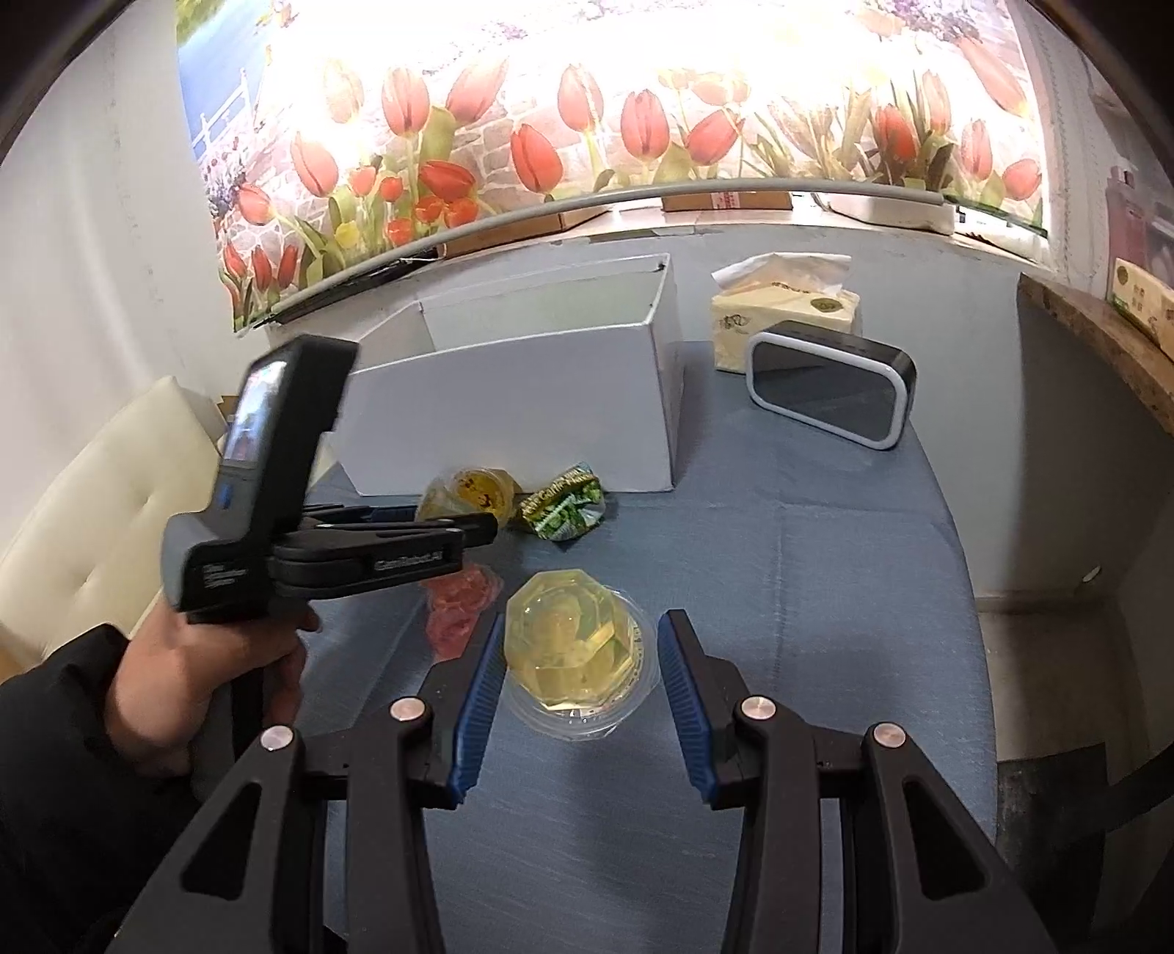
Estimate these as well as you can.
Q1. For a 20 mm opening, is the green packet narrow enough? Answer yes or no.
A1. No.

Q2. Tell me the distance from the camera to the green packet. Reply in plain English.
A2. Estimated at 276 mm.

Q3. If I'm looking through this camera, how far away is the white box at (527, 376)? Reply in plain English.
A3. That's 266 mm.

Q4. Depth of the tissue box at (743, 312) from the viewer? Reply in plain English.
A4. That's 363 mm.

